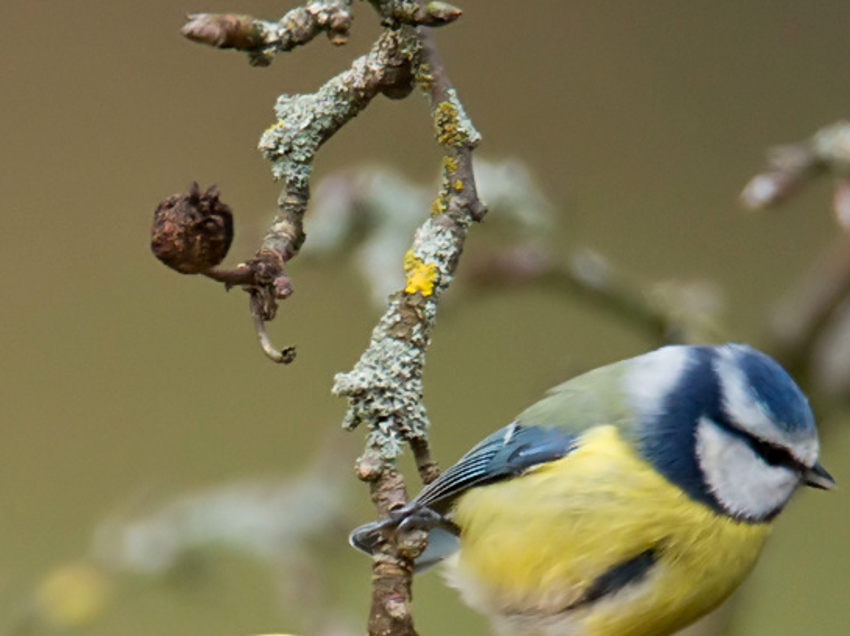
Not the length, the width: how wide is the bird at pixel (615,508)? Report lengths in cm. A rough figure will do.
5 cm

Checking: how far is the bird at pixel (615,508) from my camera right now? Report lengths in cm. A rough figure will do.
48 cm

